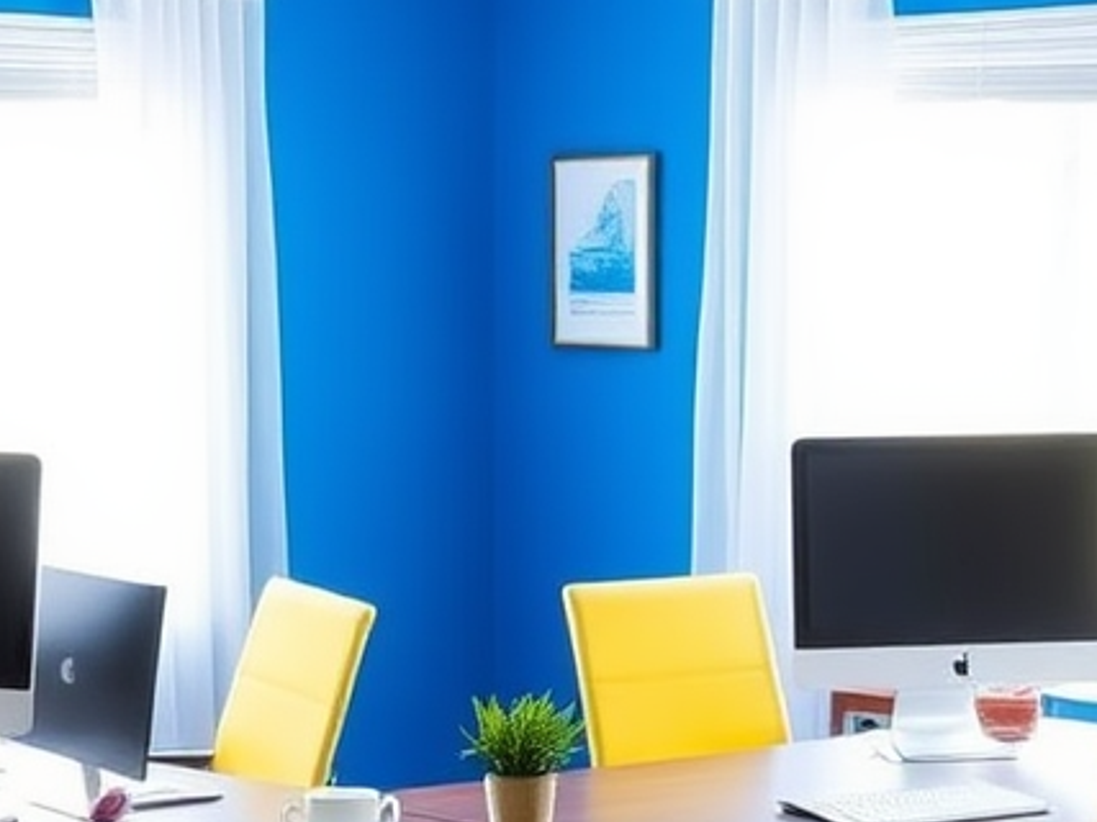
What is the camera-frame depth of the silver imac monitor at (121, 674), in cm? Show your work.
Opposite edges: (79, 571), (79, 810)
Actual size across the view ≈ 31.4 cm
Size in pixels = 810 - 571 = 239 px
Focal length ≈ 3360 px
Depth = focal length · actual size / size in pixels = 3360 · 31.4 / 239 = 441.4 cm
